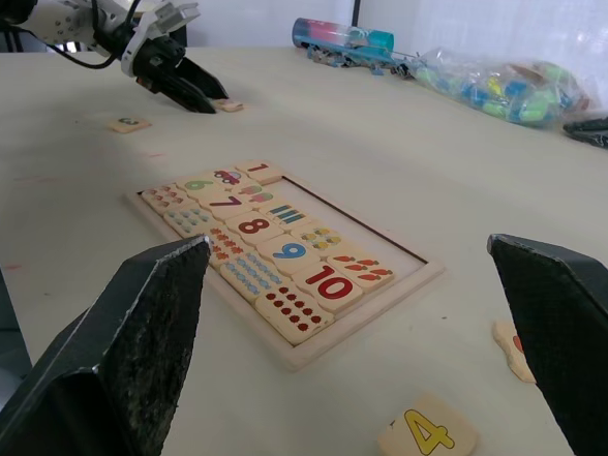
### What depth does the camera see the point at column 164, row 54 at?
0.467 metres

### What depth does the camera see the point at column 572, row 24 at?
0.734 metres

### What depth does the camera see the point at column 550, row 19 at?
0.757 metres

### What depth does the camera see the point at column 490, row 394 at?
0.188 metres

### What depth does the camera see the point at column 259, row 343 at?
0.204 metres

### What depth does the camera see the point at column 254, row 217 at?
0.295 metres

